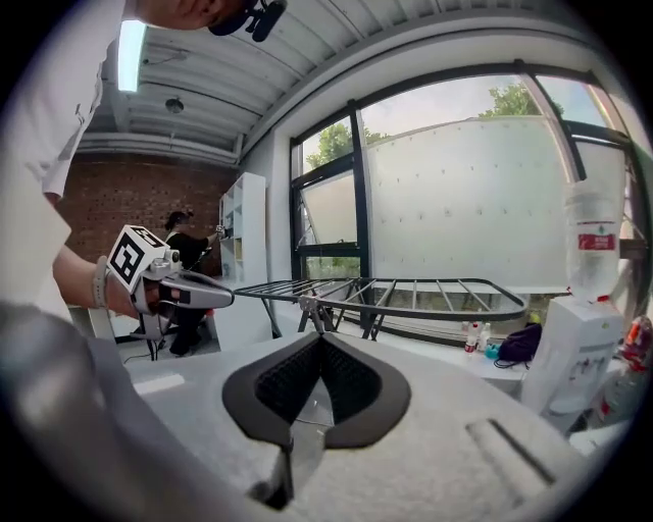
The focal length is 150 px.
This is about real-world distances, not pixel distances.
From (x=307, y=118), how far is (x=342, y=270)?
69.53 inches

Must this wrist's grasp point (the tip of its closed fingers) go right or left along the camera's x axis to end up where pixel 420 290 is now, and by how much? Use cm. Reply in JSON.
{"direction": "right", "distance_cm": 75.4}

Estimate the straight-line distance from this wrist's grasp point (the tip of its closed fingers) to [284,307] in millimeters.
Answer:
1748

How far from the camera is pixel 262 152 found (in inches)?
69.02

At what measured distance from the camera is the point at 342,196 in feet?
4.925

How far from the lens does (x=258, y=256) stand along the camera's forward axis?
59.69 inches

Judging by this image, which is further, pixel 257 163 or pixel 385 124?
pixel 257 163

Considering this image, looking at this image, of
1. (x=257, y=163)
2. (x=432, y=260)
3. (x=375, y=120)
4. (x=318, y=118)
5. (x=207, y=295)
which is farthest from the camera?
(x=257, y=163)

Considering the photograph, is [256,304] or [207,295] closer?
[207,295]

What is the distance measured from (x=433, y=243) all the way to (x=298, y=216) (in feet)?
4.683

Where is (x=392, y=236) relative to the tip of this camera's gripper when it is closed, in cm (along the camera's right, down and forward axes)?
(56.9, -22.5, 103.6)

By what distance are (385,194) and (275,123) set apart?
1.649 metres

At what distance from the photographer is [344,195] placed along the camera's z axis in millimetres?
1480

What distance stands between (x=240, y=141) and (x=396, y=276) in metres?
2.748

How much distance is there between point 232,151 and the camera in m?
2.009

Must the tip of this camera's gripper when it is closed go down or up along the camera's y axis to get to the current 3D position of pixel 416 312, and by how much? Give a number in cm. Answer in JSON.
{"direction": "down", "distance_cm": 9.0}

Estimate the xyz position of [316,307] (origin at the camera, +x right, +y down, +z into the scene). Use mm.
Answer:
(-15, 173, 521)

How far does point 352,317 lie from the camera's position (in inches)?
53.13

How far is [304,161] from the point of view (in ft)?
5.686

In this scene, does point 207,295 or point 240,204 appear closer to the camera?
point 207,295

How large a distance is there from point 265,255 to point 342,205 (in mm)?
953

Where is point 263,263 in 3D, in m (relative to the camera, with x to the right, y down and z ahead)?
(-0.603, 0.061, 1.562)

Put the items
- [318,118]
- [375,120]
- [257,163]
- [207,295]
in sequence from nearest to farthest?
[207,295]
[375,120]
[318,118]
[257,163]

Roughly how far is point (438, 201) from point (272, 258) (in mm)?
1595

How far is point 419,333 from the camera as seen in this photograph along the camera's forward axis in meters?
0.941

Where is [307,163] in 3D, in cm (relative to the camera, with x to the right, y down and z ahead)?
(-16.4, -115.2, 170.4)

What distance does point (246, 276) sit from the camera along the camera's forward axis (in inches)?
55.77
